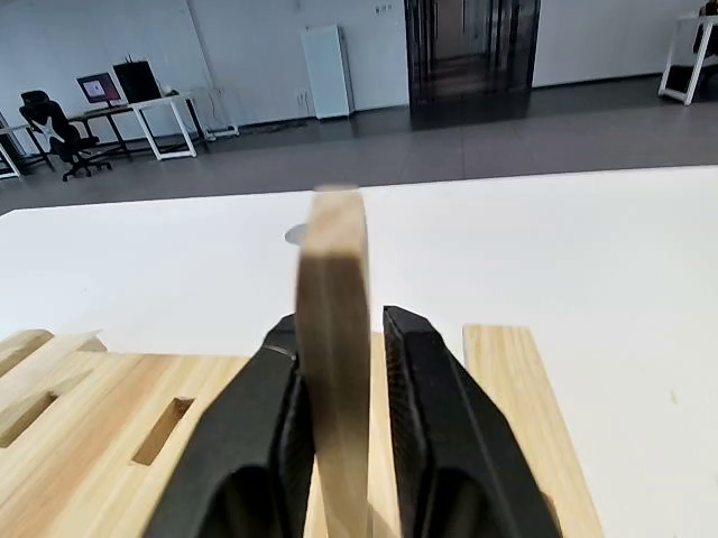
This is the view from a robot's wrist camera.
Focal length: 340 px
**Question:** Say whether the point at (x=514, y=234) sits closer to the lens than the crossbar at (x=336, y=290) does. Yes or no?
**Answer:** No

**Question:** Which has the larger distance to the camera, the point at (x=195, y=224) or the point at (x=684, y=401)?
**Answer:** The point at (x=195, y=224)

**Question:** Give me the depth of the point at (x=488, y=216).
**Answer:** 350 millimetres

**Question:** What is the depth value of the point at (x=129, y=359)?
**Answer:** 208 millimetres

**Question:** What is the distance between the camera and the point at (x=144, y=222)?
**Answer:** 491 millimetres

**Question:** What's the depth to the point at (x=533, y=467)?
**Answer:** 134 millimetres

